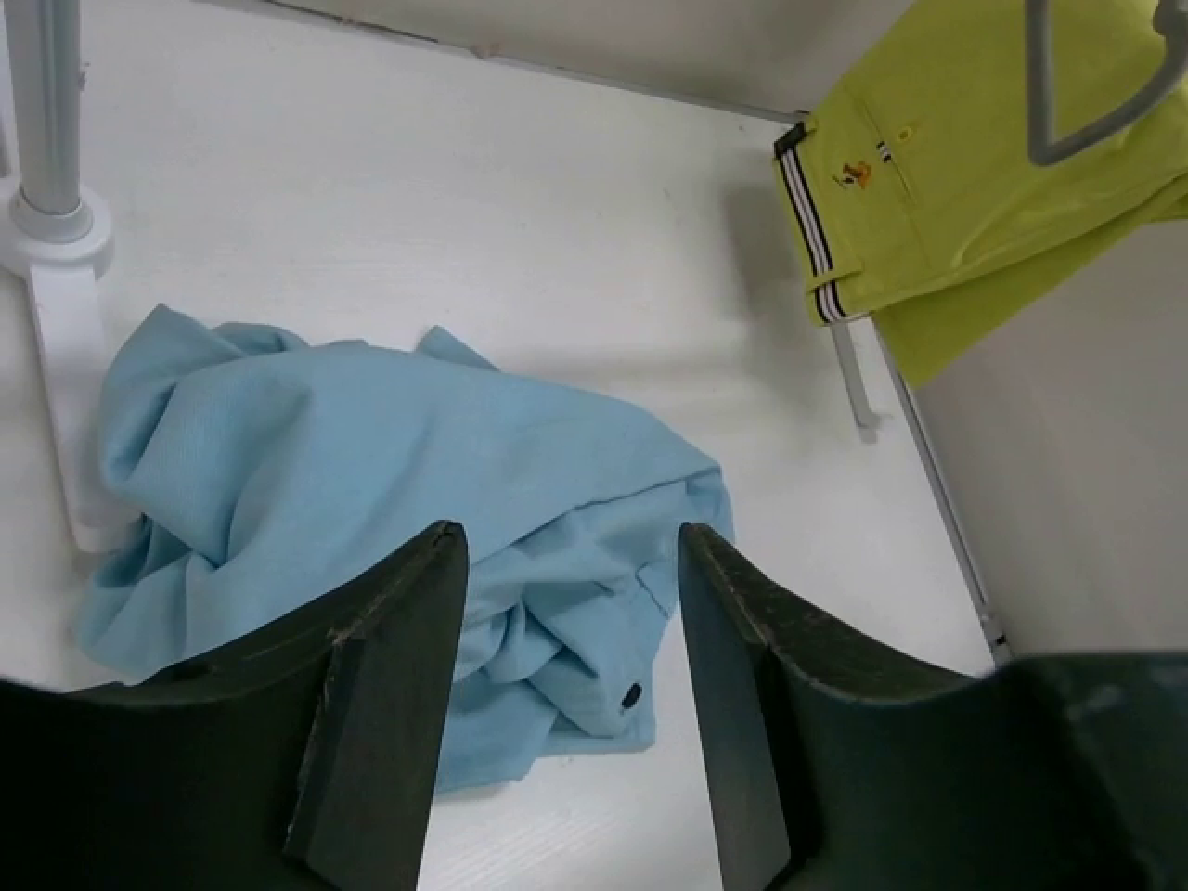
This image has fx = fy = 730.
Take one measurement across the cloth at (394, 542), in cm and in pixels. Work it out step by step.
True size ≈ 37.8 cm
Opposite edges: (101, 434), (660, 641)
Apparent size = √((660 - 101)² + (641 - 434)²) = 596 px
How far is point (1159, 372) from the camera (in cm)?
68.5
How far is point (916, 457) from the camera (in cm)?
81.6
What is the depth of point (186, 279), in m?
0.447
